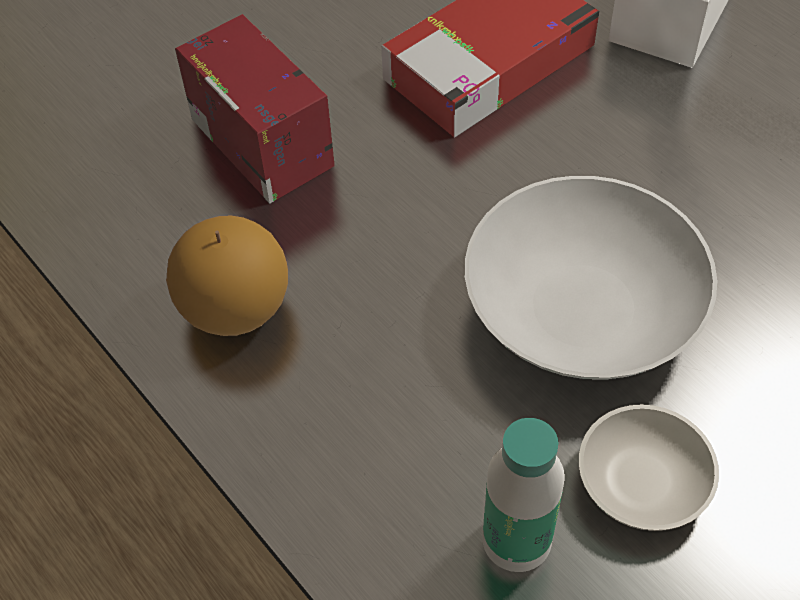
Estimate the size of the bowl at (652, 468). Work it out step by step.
True size: about 8.7 cm
Edge pixels: (580, 468), (718, 468)
Size in the image = 718 - 580 = 138 px
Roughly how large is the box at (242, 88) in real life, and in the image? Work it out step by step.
True size: about 14.0 cm
Edge pixels: (195, 38), (320, 173)
Size in the image = sqrt((320 - 195)^2 + (173 - 38)^2) = 184 px
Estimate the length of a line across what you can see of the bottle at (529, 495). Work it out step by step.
True size: about 4.2 cm
Edge pixels: (486, 490), (560, 499)
Size in the image = sqrt((560 - 486)^2 + (499 - 490)^2) = 75 px
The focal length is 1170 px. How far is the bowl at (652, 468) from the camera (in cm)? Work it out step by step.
Distance from the camera = focal length * true size / size in the image = 1170 * 8.7 / 138 = 73.8 cm
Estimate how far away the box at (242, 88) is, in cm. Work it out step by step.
Distance from the camera = focal length * true size / size in the image = 1170 * 14.0 / 184 = 89.0 cm
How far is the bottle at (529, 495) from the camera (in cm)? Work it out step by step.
Distance from the camera = focal length * true size / size in the image = 1170 * 4.2 / 75 = 65.5 cm
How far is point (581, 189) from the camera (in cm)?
85.7
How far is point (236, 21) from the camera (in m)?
0.911
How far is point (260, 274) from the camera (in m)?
0.787
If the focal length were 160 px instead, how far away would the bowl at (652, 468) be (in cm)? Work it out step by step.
Distance from the camera = focal length * true size / size in the image = 160 * 8.7 / 138 = 10.1 cm
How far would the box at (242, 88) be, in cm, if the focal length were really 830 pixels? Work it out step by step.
Distance from the camera = focal length * true size / size in the image = 830 * 14.0 / 184 = 63.2 cm
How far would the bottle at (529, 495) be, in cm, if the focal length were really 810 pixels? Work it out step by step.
Distance from the camera = focal length * true size / size in the image = 810 * 4.2 / 75 = 45.4 cm
